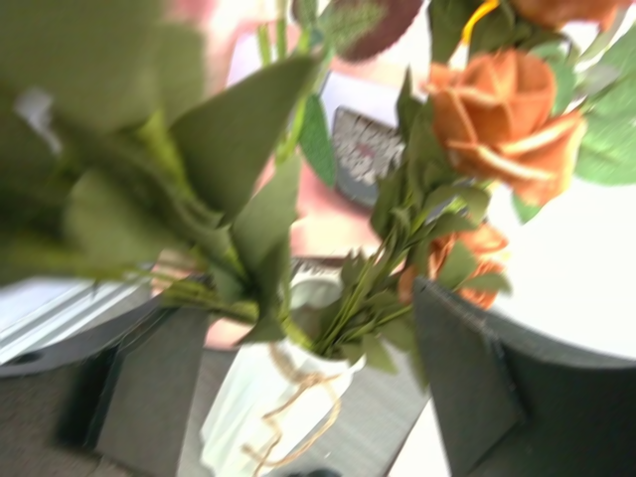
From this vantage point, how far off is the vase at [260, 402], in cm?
24.3
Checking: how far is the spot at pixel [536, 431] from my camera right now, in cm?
7.0
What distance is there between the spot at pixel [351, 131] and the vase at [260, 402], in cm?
32.7
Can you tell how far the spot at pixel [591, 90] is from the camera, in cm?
16.8
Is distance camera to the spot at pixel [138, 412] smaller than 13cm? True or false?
True
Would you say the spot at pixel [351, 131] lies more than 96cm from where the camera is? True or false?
False
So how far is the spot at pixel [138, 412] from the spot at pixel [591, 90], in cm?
20.8
